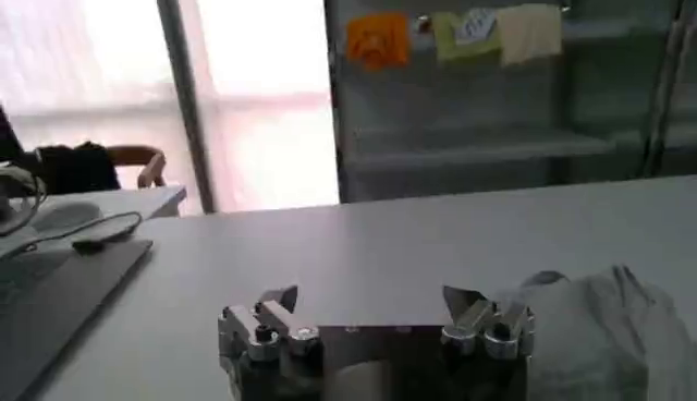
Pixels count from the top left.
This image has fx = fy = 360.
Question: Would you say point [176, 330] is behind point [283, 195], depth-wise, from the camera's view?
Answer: No.

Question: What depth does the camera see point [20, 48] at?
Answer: 1.59 m.

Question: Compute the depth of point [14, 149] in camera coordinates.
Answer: 0.79 m.

